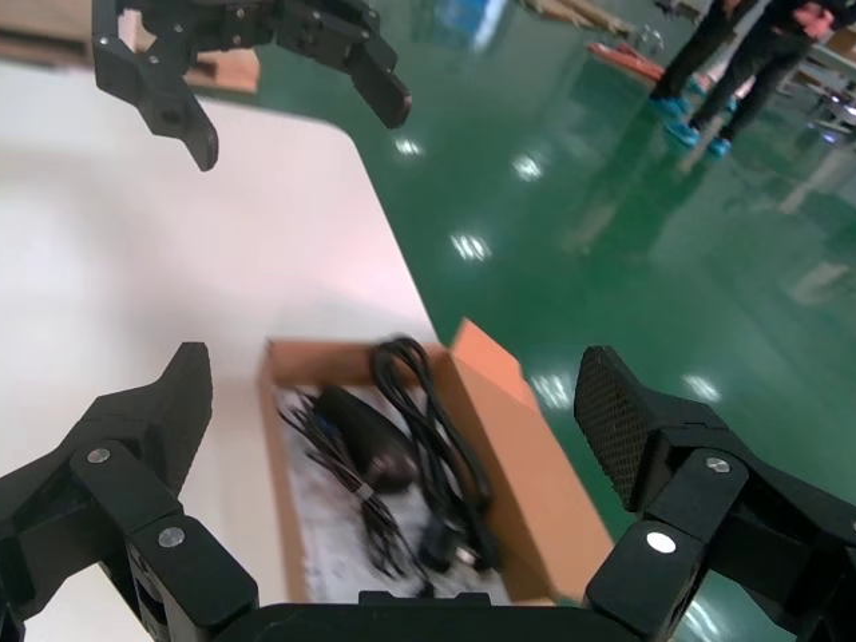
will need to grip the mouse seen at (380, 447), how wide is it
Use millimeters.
Edge to edge, the mouse seen at (380, 447) spans 42 millimeters.

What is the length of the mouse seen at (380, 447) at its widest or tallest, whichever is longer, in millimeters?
A ruler laid along the mouse seen at (380, 447) would read about 104 millimeters.

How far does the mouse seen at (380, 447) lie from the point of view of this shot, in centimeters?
From the lens, the mouse seen at (380, 447) is about 45.7 centimeters away.

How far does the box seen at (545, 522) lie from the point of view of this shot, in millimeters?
The camera is separated from the box seen at (545, 522) by 467 millimeters.

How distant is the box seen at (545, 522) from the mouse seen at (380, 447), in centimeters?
From the mouse seen at (380, 447) to the box seen at (545, 522) it is 14.7 centimeters.

